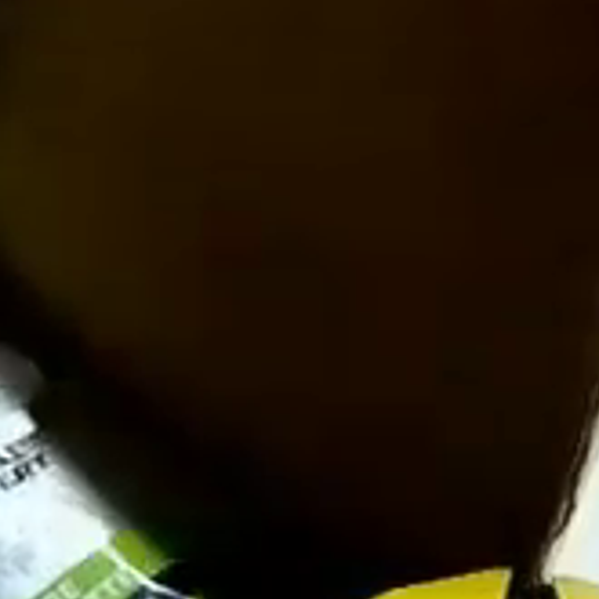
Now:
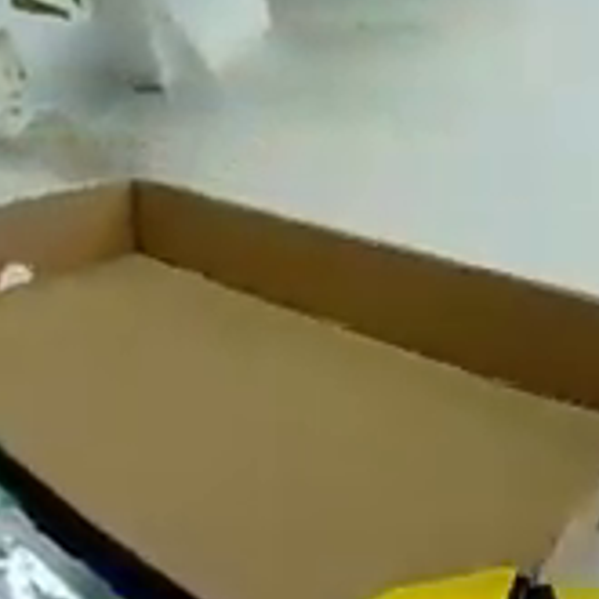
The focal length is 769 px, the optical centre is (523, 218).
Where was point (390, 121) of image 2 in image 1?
hidden
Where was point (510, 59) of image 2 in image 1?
hidden
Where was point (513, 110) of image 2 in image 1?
hidden
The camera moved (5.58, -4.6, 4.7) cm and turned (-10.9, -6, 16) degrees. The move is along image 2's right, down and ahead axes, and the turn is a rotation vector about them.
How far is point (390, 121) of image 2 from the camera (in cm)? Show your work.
Match in image 1: hidden, so can't triangulate
Depth by eye ≈ 45.9 cm
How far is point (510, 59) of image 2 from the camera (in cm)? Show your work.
Match in image 1: hidden, so can't triangulate
Depth by eye ≈ 49.3 cm
